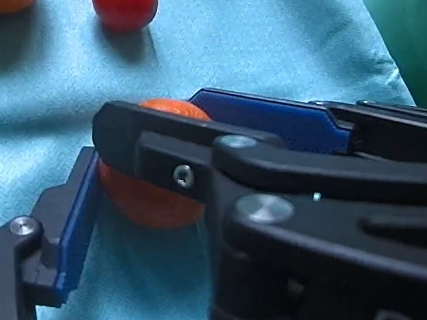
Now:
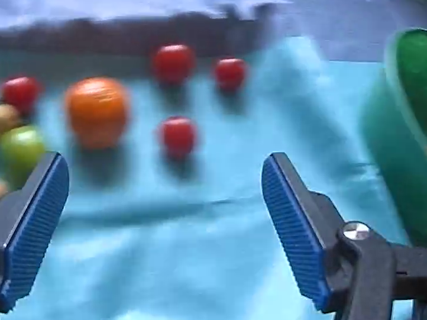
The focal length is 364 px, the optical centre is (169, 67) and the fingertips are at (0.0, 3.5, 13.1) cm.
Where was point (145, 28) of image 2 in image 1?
out of view
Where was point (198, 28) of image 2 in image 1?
out of view
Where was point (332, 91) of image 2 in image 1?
out of view
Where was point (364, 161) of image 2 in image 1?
[385, 57]
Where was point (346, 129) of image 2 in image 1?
[359, 13]
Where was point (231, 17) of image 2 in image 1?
out of view
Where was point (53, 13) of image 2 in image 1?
out of view
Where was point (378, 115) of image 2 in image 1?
[392, 8]
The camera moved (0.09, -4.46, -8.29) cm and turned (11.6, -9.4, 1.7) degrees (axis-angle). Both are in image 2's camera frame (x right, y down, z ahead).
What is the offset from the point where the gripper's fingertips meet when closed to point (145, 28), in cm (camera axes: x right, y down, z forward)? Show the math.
In image 1: out of view, so can't triangulate
Estimated depth ≈ 28.6 cm
Right of the camera = (x - centre x) · depth / focal length = (145 - 169) · 28.6 / 364 = -1.9 cm
Down from the camera = (y - centre y) · depth / focal length = (28 - 67) · 28.6 / 364 = -3.1 cm
Offset = (right, down, depth) - fingertips = (-1.9, -3.1, 28.6) - (0.0, 3.5, 13.1) = (-1.9, -6.6, 15.5) cm
If I closed now, would that point be between the fingertips? no
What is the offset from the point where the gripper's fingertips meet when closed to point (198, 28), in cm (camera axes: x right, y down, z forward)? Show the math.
In image 1: out of view, so can't triangulate
Estimated depth ≈ 30.1 cm
Right of the camera = (x - centre x) · depth / focal length = (198 - 169) · 30.1 / 364 = 2.4 cm
Down from the camera = (y - centre y) · depth / focal length = (28 - 67) · 30.1 / 364 = -3.2 cm
Offset = (right, down, depth) - fingertips = (2.4, -3.2, 30.1) - (0.0, 3.5, 13.1) = (2.4, -6.7, 17.0) cm
If I closed now, would that point be between the fingertips? no
